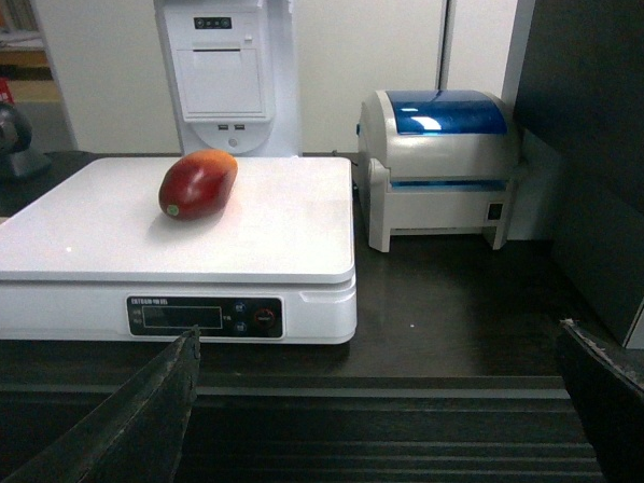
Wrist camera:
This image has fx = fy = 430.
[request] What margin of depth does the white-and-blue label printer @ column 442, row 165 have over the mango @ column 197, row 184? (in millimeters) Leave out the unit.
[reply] 78
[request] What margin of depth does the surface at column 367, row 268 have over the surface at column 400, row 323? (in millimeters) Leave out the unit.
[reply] 86
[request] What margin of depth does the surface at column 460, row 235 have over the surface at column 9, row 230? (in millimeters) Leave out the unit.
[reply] 148
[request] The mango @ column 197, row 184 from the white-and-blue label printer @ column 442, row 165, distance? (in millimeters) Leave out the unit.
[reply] 264
